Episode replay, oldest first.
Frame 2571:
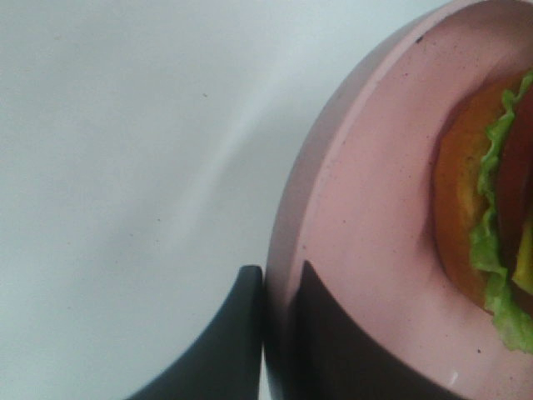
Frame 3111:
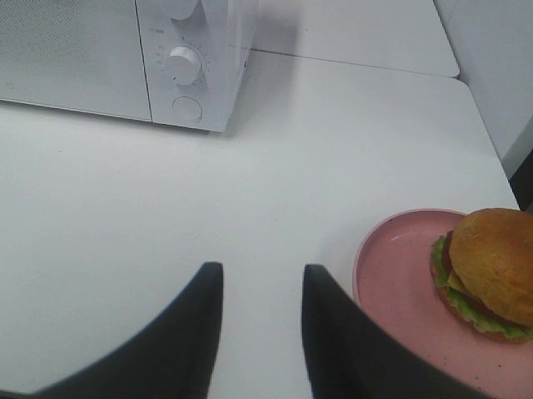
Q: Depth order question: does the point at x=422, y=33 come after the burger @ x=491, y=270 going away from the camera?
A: Yes
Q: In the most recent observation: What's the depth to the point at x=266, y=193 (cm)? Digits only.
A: 46.7
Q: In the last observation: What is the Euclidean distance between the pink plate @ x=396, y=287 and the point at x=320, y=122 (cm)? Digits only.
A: 25.5
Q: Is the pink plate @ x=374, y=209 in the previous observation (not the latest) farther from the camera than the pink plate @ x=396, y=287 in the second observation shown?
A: No
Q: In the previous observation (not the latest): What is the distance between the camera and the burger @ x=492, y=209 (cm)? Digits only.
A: 12.7
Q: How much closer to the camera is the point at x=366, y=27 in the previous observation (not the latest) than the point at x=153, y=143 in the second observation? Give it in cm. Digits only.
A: 15.6
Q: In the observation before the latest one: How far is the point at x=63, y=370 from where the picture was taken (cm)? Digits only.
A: 21.6
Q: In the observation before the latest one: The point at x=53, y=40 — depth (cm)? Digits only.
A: 21.0
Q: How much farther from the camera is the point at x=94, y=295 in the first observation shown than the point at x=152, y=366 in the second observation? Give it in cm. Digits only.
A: 15.5
